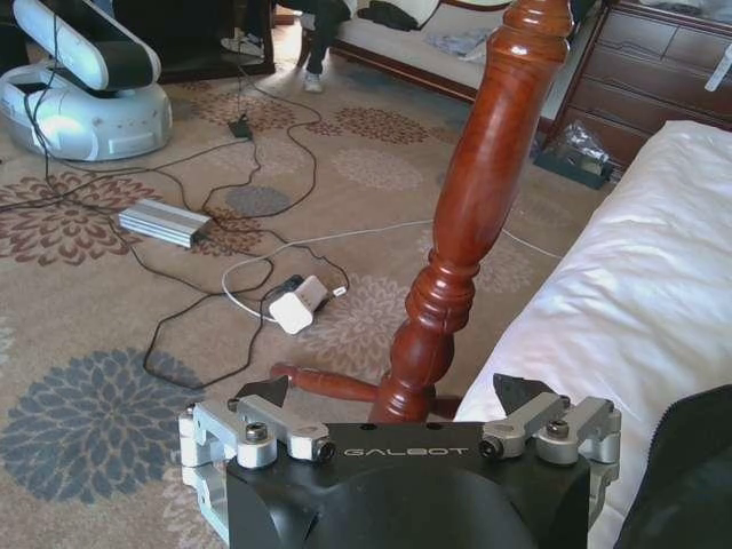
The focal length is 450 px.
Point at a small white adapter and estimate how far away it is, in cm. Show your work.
Position in the image: (293, 309)
Edge pixels: (291, 291), (313, 321)
Size in pixels = √((313 - 291)² + (321 - 291)²) = 37 px
Physical size ≈ 9.7 cm
Depth = focal length × physical size / size in pixels = 450 × 9.7 / 37 = 118.0 cm
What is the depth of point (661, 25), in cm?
236.3
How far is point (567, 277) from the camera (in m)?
0.56
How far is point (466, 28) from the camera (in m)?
3.13
